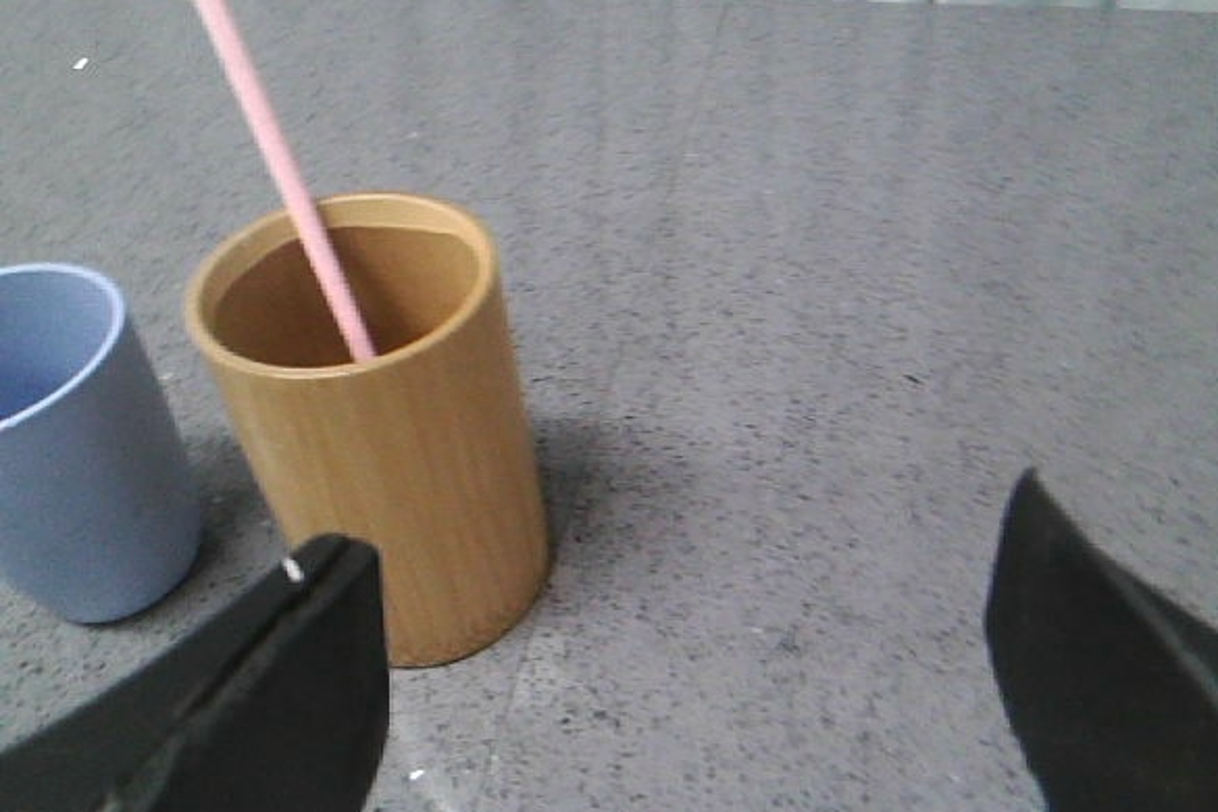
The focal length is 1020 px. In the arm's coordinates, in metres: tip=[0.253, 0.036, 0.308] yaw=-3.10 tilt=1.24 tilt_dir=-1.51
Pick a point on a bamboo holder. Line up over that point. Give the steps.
Bamboo holder: pixel (392, 425)
Spot straight below the gripper: below the image
Offset right in the image ≈ -0.078 m
Offset up in the image ≈ 0.115 m
Image right, in the arm's axes = (cos(yaw), sin(yaw)) = (cos(-3.10), sin(-3.10)) = (-0.999, -0.042)
Image up, in the arm's axes = (-sin(yaw), cos(yaw)) = (0.042, -0.999)
Move = offset right × image right + offset up × image up = -0.078 × (-0.999, -0.042) + 0.115 × (0.042, -0.999) = (0.083, -0.112) m
Goal = tip + move = (0.253, 0.036) + (0.083, -0.112) = (0.336, -0.076) m
Length of the move = √(0.083² + (-0.112)²) = 0.139 m
Lined up before the move (within 0.02 m)? 0.139 ≥ 0.02, so no
